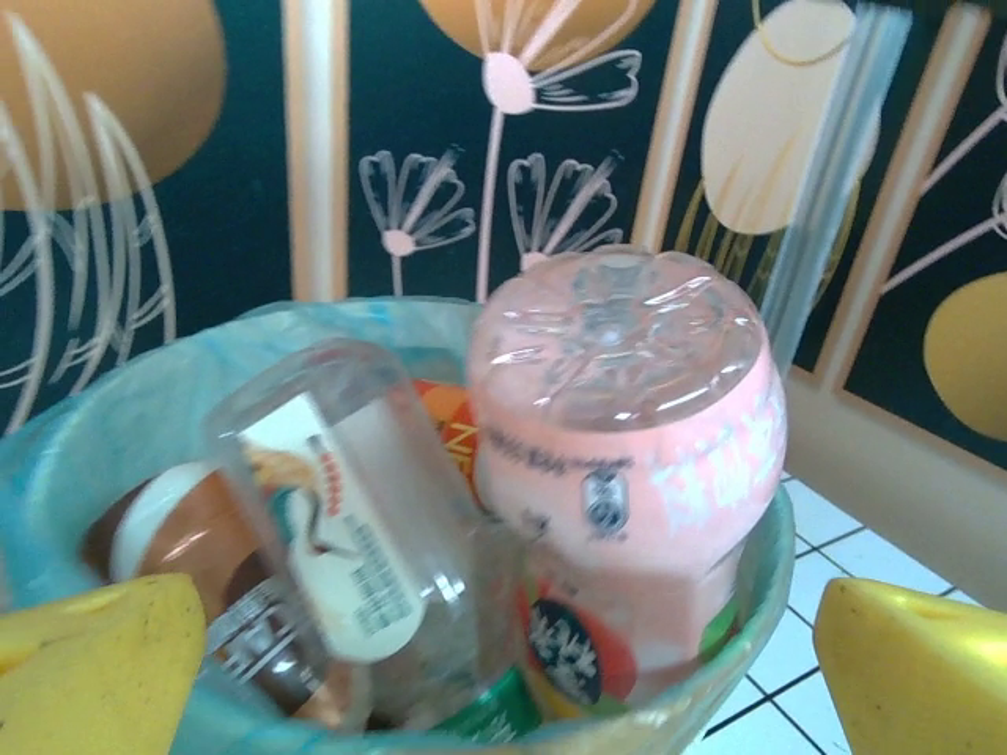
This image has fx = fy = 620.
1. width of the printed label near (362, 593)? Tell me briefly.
2.7 centimetres, roughly.
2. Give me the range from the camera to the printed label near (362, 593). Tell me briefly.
Depth: 17.4 centimetres.
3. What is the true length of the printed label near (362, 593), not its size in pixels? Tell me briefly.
It measures roughly 7.9 centimetres.
